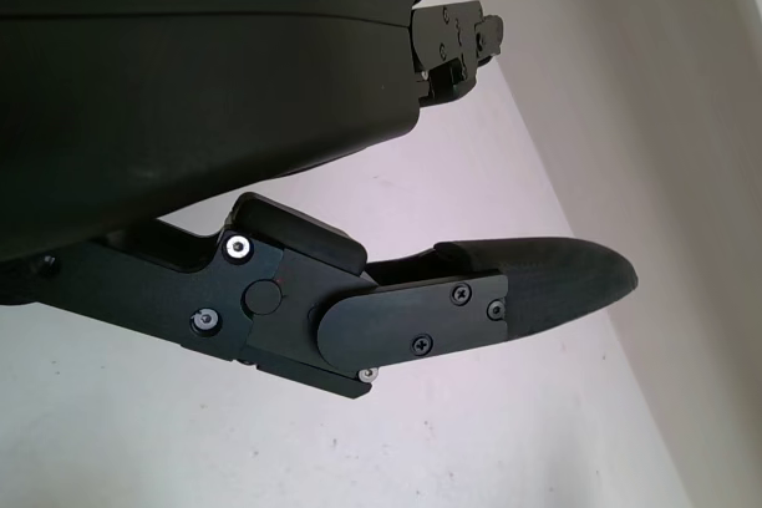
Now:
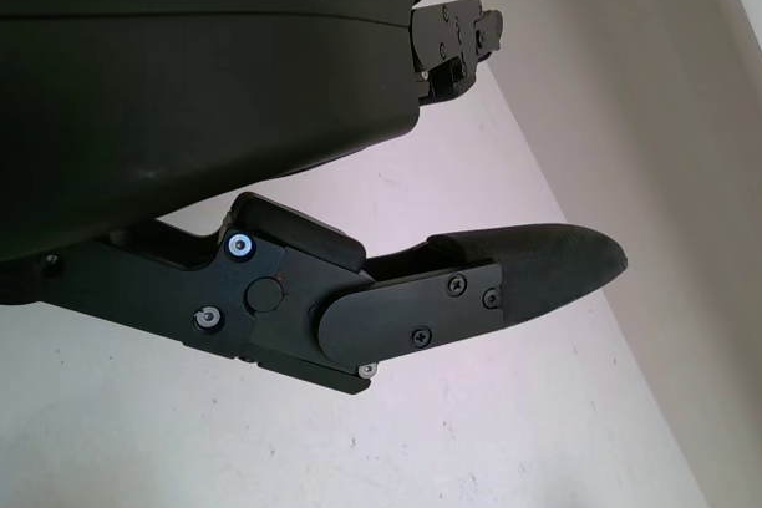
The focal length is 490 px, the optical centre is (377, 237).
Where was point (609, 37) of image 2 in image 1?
[620, 37]
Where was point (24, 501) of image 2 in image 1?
[19, 500]
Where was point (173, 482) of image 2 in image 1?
[160, 482]
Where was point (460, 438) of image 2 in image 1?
[440, 437]
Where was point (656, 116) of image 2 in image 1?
[662, 119]
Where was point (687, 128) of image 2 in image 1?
[693, 134]
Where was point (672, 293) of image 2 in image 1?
[667, 295]
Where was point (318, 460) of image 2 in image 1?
[299, 459]
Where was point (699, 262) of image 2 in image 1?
[695, 266]
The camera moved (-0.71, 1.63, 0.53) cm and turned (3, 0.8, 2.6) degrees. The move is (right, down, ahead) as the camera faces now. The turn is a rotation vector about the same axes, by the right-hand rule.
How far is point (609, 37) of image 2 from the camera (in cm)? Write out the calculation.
Same point in image 1: (620, 37)
Lens distortion: small
Corrected for the turn = (620, 37) rotated by (-3, -0.8, -2.6) degrees = (598, 57)
Parallax in y = 57 − 37 = 20 px
Pixels from centre = 57 − 237 = -180 px
Depth = (focal length × move down − pixels from centre × move ahead) / parallax = (490 × 1.63 − (-180) × 0.53) / 20 = (798.7 − (-95.4)) / 20 = 894.1 / 20 = 44.7 cm
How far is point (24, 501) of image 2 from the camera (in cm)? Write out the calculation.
Same point in image 1: (19, 500)
Lens distortion: small
Corrected for the turn = (19, 500) rotated by (-3, -0.8, -2.6) degrees = (10, 554)
Parallax in y = 554 − 501 = 53 px
Pixels from centre = 554 − 237 = 317 px
Depth = (focal length × move down − pixels from centre × move ahead) / parallax = (490 × 1.63 − 317 × 0.53) / 53 = (798.7 − 168.01) / 53 = 630.69 / 53 = 11.9 cm
